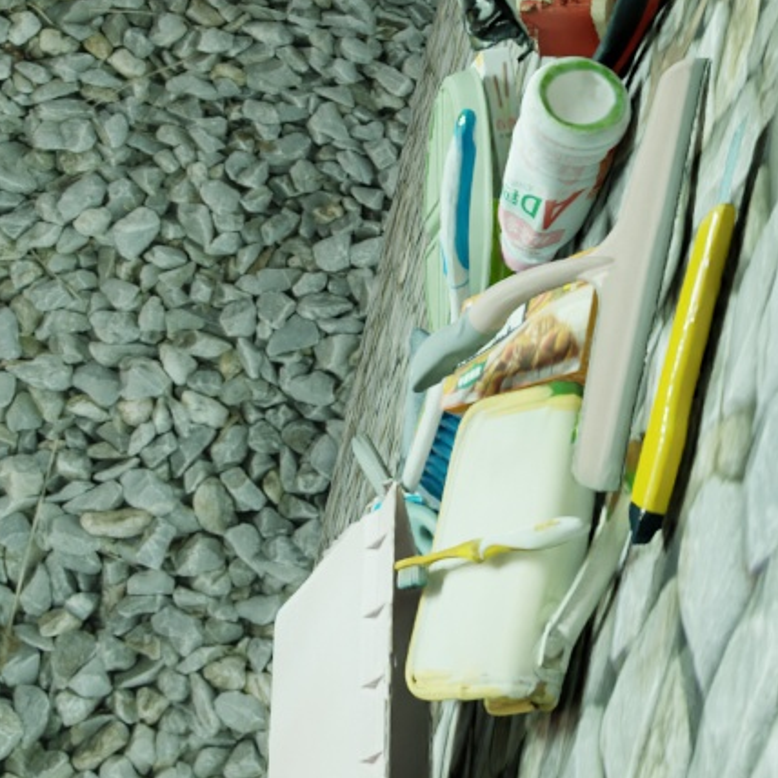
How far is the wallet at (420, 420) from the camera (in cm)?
122.8
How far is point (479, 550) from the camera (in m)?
0.824
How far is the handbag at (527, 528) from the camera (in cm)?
85.0
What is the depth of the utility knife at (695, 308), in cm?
73.0
